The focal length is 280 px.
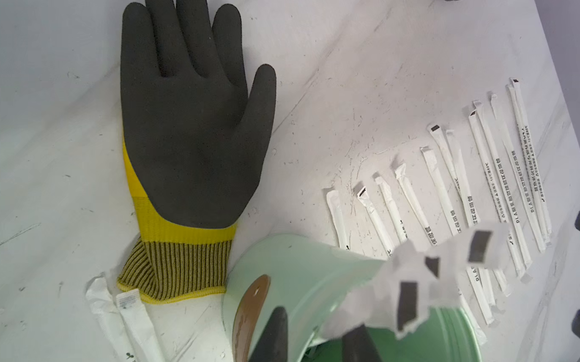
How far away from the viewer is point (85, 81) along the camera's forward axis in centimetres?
22.7

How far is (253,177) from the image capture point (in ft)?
0.792

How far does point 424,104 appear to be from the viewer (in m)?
0.337

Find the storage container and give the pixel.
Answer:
(302,263)

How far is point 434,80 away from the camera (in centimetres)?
34.6

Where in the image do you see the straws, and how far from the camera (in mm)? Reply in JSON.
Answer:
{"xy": [392, 210], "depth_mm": 306}

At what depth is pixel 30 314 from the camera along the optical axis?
212 millimetres

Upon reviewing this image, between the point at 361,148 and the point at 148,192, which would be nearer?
the point at 148,192

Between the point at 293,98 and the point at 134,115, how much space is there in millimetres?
136

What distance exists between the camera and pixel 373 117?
31.1 centimetres

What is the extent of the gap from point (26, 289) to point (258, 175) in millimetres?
166

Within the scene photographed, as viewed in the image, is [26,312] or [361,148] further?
[361,148]

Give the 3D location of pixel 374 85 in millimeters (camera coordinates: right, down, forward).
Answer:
(97, -104, 314)

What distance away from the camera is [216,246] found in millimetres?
243

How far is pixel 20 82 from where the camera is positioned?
21.5cm

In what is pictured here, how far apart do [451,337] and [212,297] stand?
0.178 m

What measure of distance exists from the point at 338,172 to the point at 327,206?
0.113ft

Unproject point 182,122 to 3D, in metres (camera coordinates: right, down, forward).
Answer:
(-0.082, -0.043, 0.230)

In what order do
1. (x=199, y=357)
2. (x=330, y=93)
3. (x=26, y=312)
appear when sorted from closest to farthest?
(x=26, y=312) < (x=199, y=357) < (x=330, y=93)
